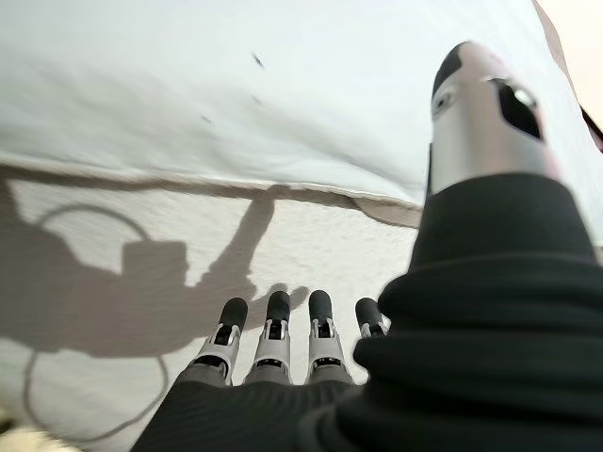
the point at column 192, row 260 depth (m)	0.172
depth at the point at column 14, row 420 (m)	0.187
distance from camera to the point at column 62, row 438 (m)	0.190
distance camera to the point at column 130, row 254 (m)	0.167
